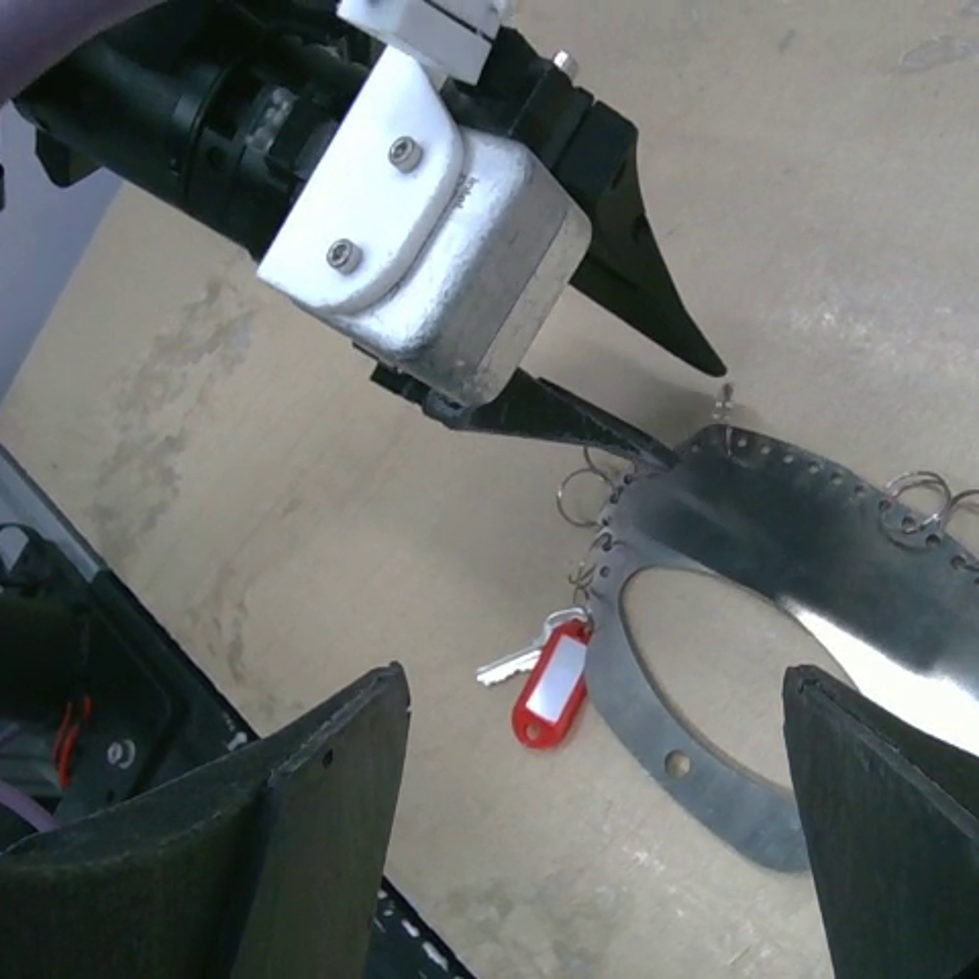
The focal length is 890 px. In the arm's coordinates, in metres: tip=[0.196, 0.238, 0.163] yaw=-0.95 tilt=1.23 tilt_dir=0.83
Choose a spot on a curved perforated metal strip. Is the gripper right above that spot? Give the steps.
Curved perforated metal strip: at (761, 519)
Spot straight below the gripper: (856, 802)
Gap right in the image ≈ -0.018 m
Gap up in the image ≈ 0.093 m
Image right, in the arm's axes = (cos(yaw), sin(yaw)) = (cos(-0.95), sin(-0.95)) = (0.582, -0.813)
Image up, in the arm's axes = (-sin(yaw), cos(yaw)) = (0.813, 0.582)
Move = gap right * image right + gap up * image up = -0.018 * (0.582, -0.813) + 0.093 * (0.813, 0.582) = (0.065, 0.069) m
New position = tip + move = (0.196, 0.238) + (0.065, 0.069) = (0.261, 0.307) m
Distance to move = sqrt(0.065^2 + 0.069^2) = 0.095 m
Lined up (within 0.02 m)? 0.095 >= 0.02, so no
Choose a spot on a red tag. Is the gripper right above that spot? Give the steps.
Red tag: at (545, 708)
Spot straight below the gripper: (856, 802)
Gap right in the image ≈ -0.107 m
Gap up in the image ≈ 0.038 m
Image right, in the arm's axes = (cos(yaw), sin(yaw)) = (cos(-0.95), sin(-0.95)) = (0.582, -0.813)
Image up, in the arm's axes = (-sin(yaw), cos(yaw)) = (0.813, 0.582)
Move = gap right * image right + gap up * image up = -0.107 * (0.582, -0.813) + 0.038 * (0.813, 0.582) = (-0.031, 0.109) m
New position = tip + move = (0.196, 0.238) + (-0.031, 0.109) = (0.165, 0.347) m
Distance to move = sqrt((-0.031)^2 + 0.109^2) = 0.113 m
Lined up (within 0.02 m)? 0.113 >= 0.02, so no
